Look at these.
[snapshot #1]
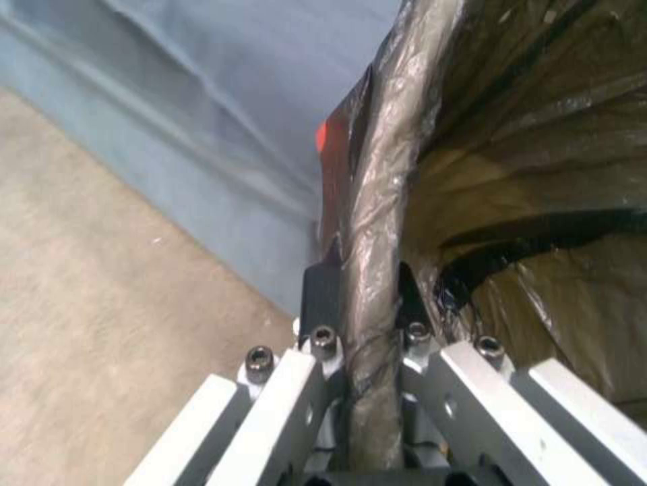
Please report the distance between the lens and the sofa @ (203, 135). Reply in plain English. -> The depth of the sofa @ (203, 135) is 418 millimetres.
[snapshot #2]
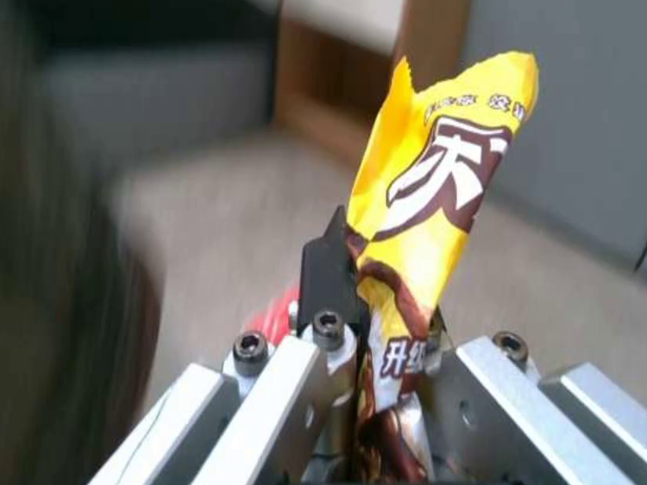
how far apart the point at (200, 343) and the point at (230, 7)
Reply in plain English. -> The segment joining the point at (200, 343) and the point at (230, 7) has a length of 687 millimetres.
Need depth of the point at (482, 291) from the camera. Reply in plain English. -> Seen from the camera, the point at (482, 291) lies at a depth of 521 millimetres.
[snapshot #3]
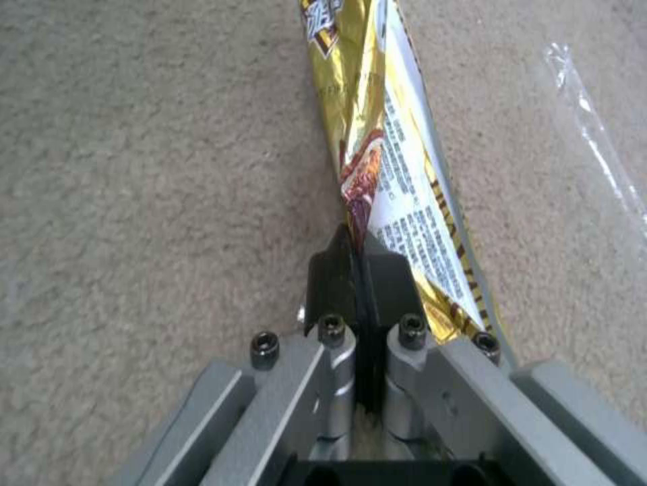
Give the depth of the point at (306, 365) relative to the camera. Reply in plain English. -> The point at (306, 365) lies at roughly 79 millimetres from the camera.
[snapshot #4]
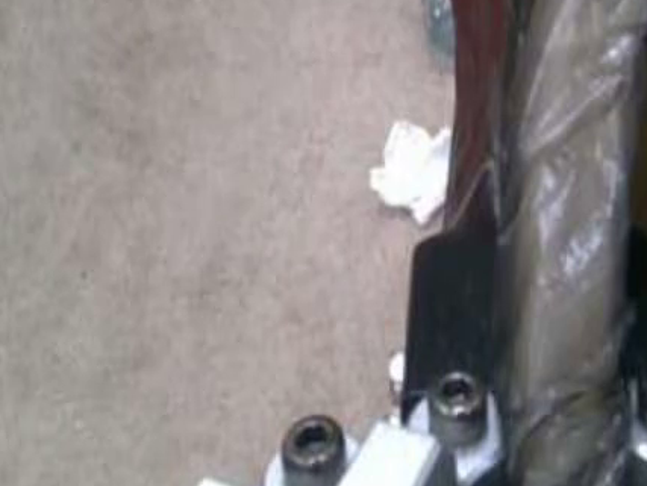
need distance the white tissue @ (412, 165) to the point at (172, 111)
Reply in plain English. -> The Euclidean distance from the white tissue @ (412, 165) to the point at (172, 111) measures 208 millimetres.
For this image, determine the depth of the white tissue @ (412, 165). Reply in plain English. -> The camera sees the white tissue @ (412, 165) at a depth of 622 millimetres.
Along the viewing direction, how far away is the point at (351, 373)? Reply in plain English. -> The distance between the lens and the point at (351, 373) is 520 millimetres.
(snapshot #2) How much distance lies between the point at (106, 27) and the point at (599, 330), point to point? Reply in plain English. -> The segment joining the point at (106, 27) and the point at (599, 330) has a length of 898 millimetres.
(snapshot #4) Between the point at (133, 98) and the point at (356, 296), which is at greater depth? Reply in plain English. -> From the camera's viewpoint, the farther of the point at (133, 98) and the point at (356, 296) is the point at (133, 98).
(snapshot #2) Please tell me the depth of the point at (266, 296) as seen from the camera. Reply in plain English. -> From the lens, the point at (266, 296) is about 439 millimetres away.
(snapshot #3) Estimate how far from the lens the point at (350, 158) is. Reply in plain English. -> The distance between the lens and the point at (350, 158) is 125 millimetres.
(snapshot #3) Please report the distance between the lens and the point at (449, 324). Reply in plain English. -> In camera coordinates, the point at (449, 324) has a depth of 120 millimetres.
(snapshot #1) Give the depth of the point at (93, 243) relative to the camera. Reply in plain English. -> The z-distance from the camera to the point at (93, 243) is 530 millimetres.
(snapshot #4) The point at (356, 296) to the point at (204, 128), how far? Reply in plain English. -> The direct distance between the point at (356, 296) and the point at (204, 128) works out to 186 millimetres.
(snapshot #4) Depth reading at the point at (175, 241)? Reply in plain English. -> Seen from the camera, the point at (175, 241) lies at a depth of 589 millimetres.
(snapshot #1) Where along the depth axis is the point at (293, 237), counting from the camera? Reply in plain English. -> The distance from the camera to the point at (293, 237) is 455 millimetres.
